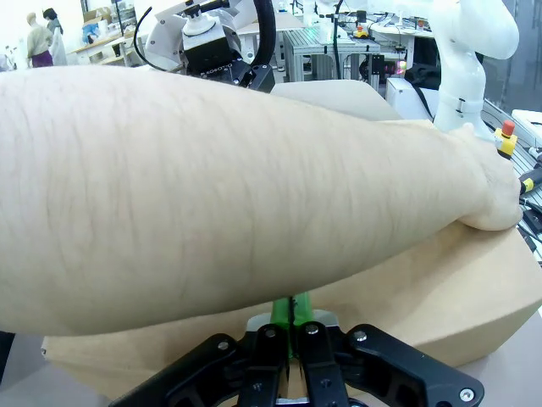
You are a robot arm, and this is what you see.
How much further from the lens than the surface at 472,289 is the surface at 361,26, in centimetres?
185.4 cm

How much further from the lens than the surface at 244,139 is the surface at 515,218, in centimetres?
10.1 cm

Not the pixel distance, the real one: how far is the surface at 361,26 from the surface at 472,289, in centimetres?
242.0 cm

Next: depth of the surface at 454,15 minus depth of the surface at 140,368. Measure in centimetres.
31.9 cm

